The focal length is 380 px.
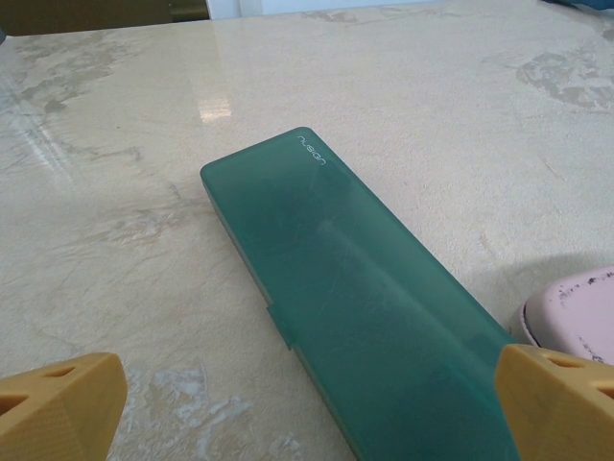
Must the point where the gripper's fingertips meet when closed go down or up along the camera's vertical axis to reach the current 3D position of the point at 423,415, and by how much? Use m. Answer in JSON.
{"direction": "down", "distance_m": 0.027}

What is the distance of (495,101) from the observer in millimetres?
263

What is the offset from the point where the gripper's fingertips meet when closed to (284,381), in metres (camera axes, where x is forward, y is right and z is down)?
(0.058, -0.010, 0.026)

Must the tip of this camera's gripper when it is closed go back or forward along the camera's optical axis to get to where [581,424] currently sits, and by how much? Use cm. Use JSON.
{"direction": "back", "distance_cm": 2.7}

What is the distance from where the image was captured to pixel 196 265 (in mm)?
184

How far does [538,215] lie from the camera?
0.199 metres

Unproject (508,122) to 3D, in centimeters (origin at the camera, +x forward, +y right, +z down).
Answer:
(24.8, 13.7, -7.2)

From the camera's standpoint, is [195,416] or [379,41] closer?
[195,416]

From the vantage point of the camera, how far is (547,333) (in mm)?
132

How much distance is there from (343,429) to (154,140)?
0.207 metres

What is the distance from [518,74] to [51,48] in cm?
40.1

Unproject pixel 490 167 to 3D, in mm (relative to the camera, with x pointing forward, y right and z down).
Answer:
(223, 112, -37)

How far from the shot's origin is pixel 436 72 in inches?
11.35

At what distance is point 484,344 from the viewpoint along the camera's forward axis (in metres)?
0.137

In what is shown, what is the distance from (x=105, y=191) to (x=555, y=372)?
0.226 meters

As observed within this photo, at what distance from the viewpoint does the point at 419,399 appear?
12.8 centimetres

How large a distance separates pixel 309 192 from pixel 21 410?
0.459 ft

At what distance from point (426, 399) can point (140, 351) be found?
0.116m

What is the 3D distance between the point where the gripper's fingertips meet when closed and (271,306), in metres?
0.061

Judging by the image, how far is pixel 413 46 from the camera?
0.314m

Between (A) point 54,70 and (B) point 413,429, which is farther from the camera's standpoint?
(A) point 54,70

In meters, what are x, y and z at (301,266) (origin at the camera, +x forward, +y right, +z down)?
(0.160, -0.001, 0.015)

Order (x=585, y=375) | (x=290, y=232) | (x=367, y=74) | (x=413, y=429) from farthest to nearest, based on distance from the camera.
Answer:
(x=367, y=74) > (x=290, y=232) > (x=413, y=429) > (x=585, y=375)

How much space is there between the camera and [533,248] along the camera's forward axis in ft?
0.612

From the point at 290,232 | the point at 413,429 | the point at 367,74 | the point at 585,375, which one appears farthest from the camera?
the point at 367,74

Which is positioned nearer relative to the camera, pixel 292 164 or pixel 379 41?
pixel 292 164

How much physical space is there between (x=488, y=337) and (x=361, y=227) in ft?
0.223
